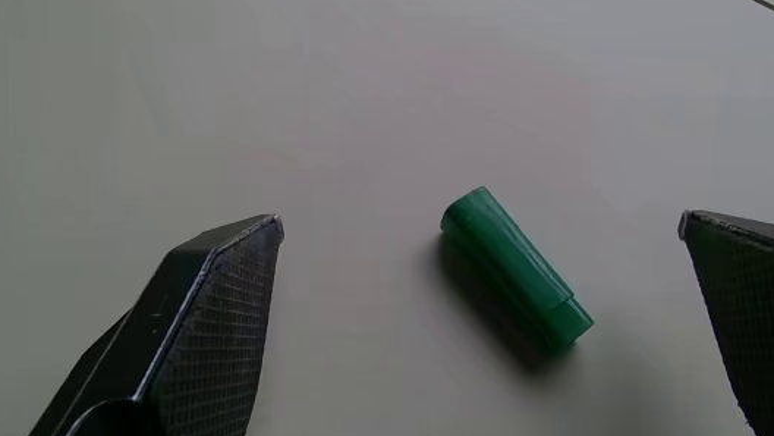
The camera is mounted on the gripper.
Q1. Give the depth of the cap relative to the camera. (in m)
A1. 0.103 metres

Q2. I'm curious how long the cap is. (in m)
A2. 0.032 metres

